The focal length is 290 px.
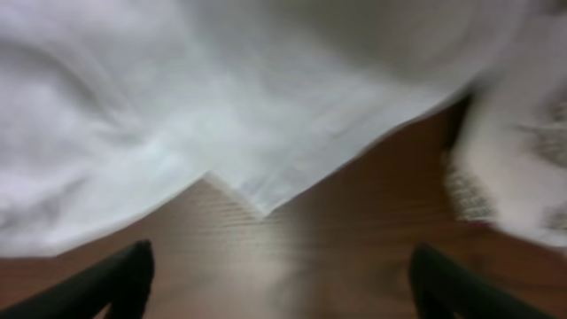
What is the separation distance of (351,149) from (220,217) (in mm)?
114

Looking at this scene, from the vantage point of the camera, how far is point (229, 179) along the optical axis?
21.7cm

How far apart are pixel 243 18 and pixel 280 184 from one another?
118 millimetres

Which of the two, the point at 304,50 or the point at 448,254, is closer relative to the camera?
the point at 304,50

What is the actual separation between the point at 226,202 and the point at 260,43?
0.388ft

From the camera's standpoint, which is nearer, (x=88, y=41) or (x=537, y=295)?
(x=88, y=41)

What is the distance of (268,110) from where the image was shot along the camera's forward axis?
0.202 m

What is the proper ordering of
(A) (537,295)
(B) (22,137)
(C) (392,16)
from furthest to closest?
(A) (537,295) → (B) (22,137) → (C) (392,16)

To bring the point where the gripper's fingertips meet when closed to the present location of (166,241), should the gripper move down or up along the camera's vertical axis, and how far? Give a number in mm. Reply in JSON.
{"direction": "down", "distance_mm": 33}

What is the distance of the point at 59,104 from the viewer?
20.4cm

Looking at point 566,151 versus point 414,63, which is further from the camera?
point 414,63

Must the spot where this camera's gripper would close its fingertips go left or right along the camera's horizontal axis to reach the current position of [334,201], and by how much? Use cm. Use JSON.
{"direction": "right", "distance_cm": 4.1}

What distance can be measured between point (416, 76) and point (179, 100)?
164 mm

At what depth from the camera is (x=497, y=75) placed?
0.615 ft

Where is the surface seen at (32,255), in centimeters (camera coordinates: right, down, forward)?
(-21.0, 8.2, 24.1)

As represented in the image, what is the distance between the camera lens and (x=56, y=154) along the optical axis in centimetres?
21.4

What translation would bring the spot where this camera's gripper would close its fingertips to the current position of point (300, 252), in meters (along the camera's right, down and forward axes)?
(0.016, 0.042, 0.139)

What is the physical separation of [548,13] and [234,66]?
172 mm

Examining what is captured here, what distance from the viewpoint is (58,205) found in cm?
22.5

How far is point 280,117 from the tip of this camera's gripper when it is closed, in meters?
0.126

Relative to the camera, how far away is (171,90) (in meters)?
0.200

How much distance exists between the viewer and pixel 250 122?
20.5 cm

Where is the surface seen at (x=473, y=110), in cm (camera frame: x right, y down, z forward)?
(13.3, -3.3, 19.7)

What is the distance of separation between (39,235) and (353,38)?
0.288 metres

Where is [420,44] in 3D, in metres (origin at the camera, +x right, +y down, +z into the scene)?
(0.092, -0.075, 0.188)

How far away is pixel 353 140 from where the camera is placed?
207mm

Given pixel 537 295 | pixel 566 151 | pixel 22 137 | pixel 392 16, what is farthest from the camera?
pixel 537 295
